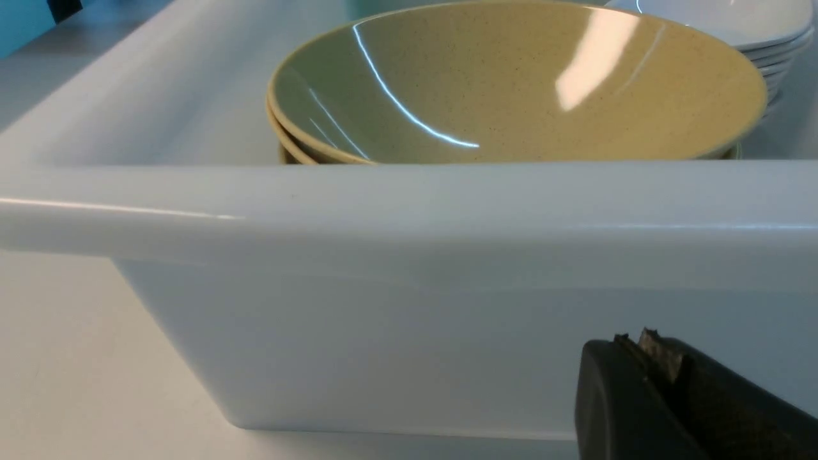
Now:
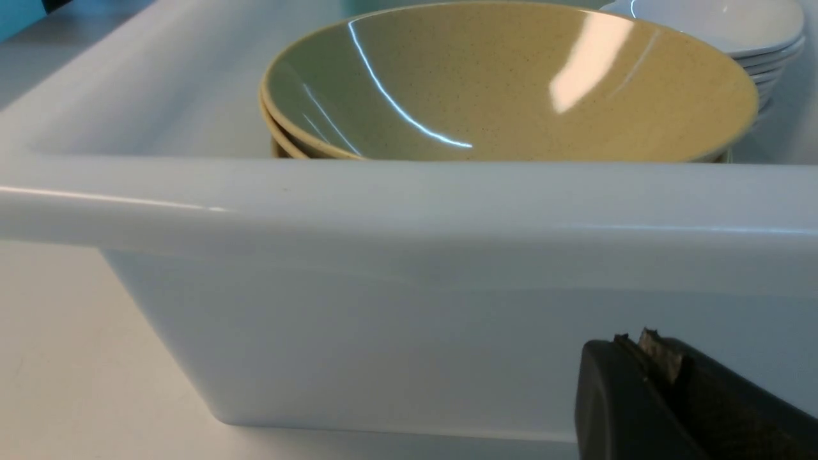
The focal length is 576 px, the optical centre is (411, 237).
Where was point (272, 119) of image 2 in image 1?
[279, 124]
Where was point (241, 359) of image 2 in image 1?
[253, 364]
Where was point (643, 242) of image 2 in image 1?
[651, 241]
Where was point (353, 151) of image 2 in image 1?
[360, 154]
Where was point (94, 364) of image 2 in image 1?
[109, 371]
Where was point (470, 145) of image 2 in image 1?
[477, 145]
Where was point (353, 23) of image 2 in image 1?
[357, 26]
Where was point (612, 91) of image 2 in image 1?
[619, 87]
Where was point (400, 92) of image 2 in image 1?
[406, 94]
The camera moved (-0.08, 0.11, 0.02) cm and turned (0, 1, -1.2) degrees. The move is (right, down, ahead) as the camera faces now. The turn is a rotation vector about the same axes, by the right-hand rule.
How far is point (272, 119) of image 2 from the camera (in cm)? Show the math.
Same point in image 1: (279, 124)
Lens distortion: small
Corrected for the turn = (279, 124) rotated by (0, -1, 1.2) degrees = (271, 121)
Shift in y = 121 - 119 = 2 px, too small to triangulate
Depth by eye: about 23.7 cm
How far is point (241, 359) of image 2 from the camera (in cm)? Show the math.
Same point in image 1: (253, 364)
Lens distortion: small
Corrected for the turn = (253, 364) rotated by (0, -1, 1.2) degrees = (239, 361)
Shift in x = 239 - 241 = -2 px, too small to triangulate
Depth by eye: about 21.7 cm
